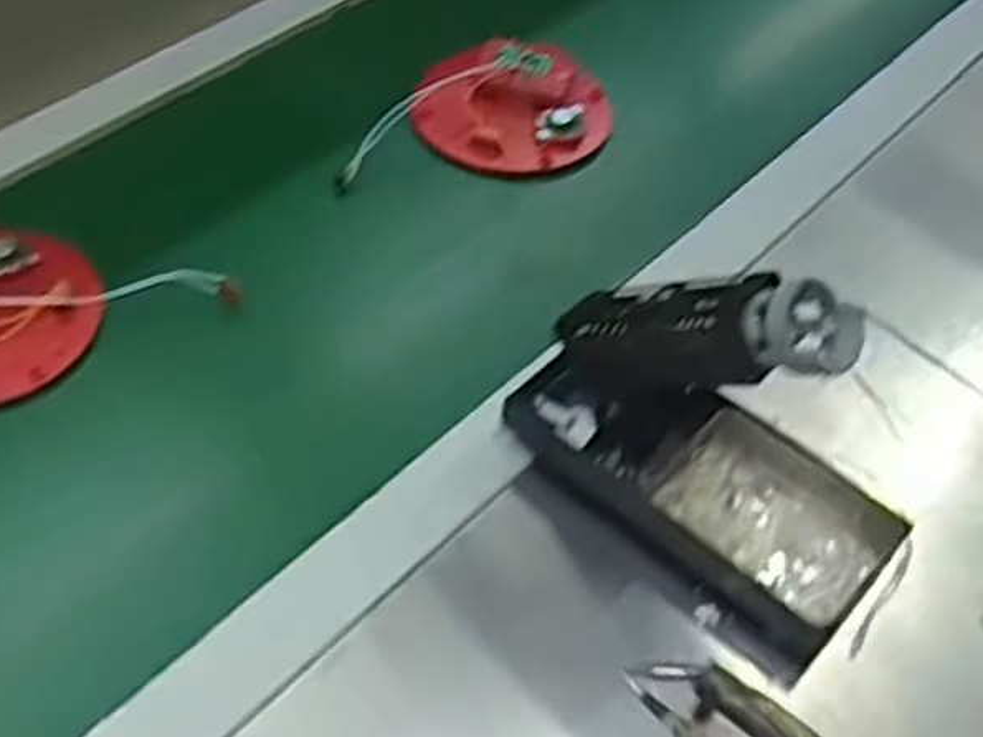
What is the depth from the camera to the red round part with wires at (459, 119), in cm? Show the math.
Edge pixels: (357, 147), (613, 127)
Physical span across the line of sight ~ 16.1 cm
Apparent span = sqrt((613 - 357)**2 + (147 - 127)**2) = 257 px
Focal length ~ 1070 px
Distance from the camera = focal length * physical span / apparent span = 1070 * 16.1 / 257 = 67.0 cm
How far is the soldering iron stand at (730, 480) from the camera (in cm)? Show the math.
Edge pixels: (574, 303), (892, 560)
Physical span across the line of sight ~ 16.8 cm
Apparent span = sqrt((892 - 574)**2 + (560 - 303)**2) = 409 px
Distance from the camera = focal length * physical span / apparent span = 1070 * 16.8 / 409 = 44.0 cm
